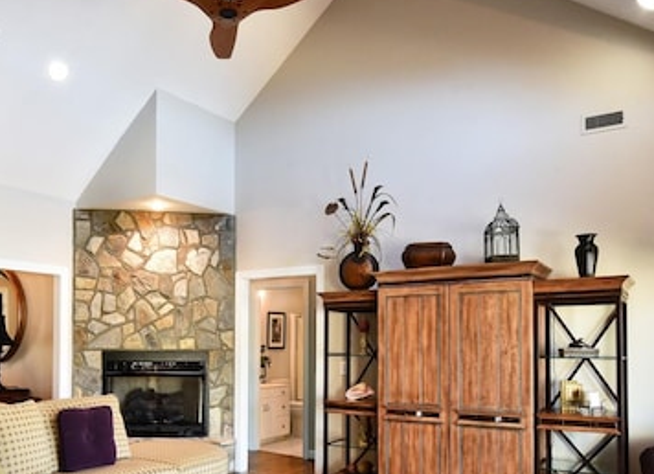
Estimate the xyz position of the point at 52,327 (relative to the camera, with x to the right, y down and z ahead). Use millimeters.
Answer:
(-2967, 969, 6252)

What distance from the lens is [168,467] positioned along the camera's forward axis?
3958 mm

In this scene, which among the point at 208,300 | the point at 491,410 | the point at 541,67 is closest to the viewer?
the point at 491,410

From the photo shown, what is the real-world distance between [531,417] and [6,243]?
4.66m

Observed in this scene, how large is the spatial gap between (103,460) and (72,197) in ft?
10.3

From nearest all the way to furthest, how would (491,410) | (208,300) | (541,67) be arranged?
(491,410) < (541,67) < (208,300)

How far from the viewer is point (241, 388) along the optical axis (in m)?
6.51

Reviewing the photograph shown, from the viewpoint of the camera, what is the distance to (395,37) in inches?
239

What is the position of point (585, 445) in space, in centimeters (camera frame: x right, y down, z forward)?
(191, 158, 485)

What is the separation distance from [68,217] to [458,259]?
12.5 feet

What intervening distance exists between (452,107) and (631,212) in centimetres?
167

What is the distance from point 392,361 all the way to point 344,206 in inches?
68.8

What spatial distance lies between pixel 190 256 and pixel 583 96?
3816mm

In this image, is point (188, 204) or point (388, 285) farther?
point (188, 204)

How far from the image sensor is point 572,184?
5184 millimetres

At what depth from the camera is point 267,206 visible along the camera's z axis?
653 centimetres

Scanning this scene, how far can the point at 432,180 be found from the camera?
575 cm

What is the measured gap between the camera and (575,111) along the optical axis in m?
5.26

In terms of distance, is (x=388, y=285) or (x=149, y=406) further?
(x=149, y=406)

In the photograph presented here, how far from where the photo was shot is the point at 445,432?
15.3ft

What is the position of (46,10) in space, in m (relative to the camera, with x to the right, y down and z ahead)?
(-2.10, -1.70, 4.58)

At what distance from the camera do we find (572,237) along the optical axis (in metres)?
5.10
